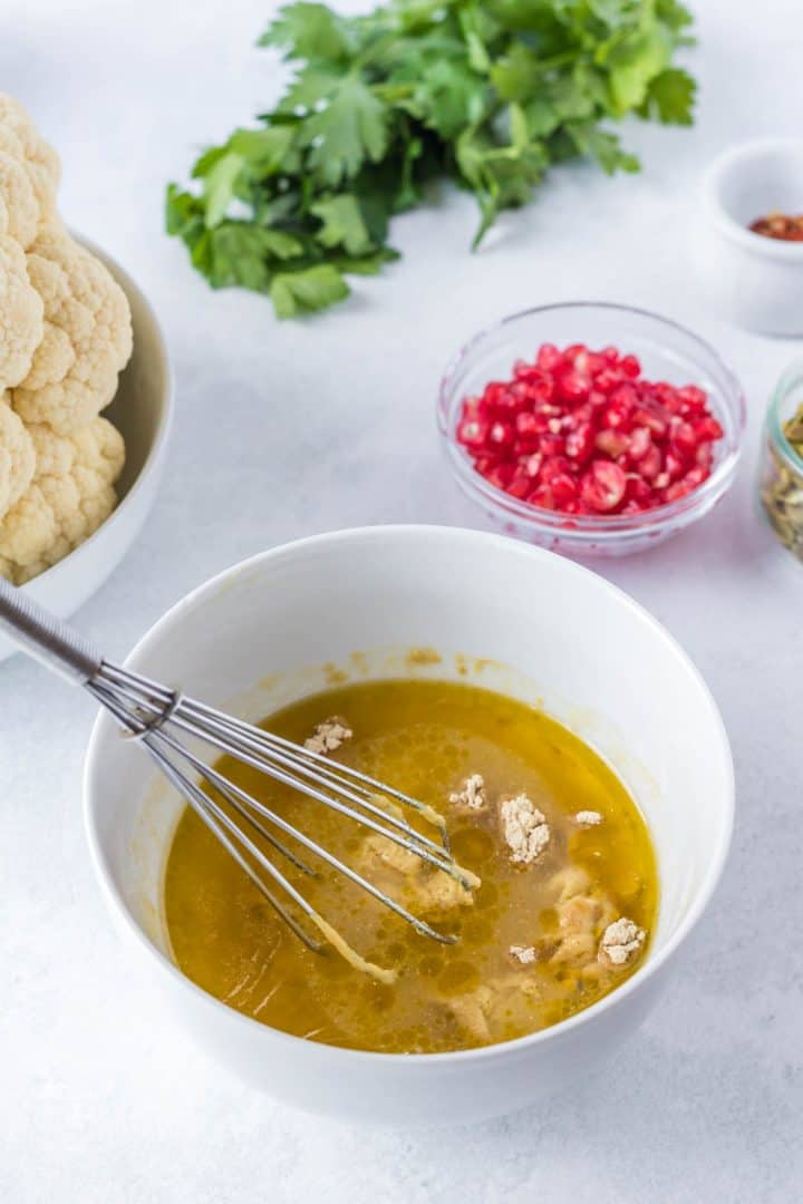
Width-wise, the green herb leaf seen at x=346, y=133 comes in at 3.4 cm.
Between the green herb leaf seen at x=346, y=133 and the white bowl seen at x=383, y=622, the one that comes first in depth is the white bowl.
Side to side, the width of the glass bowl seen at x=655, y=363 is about 9.3 cm.
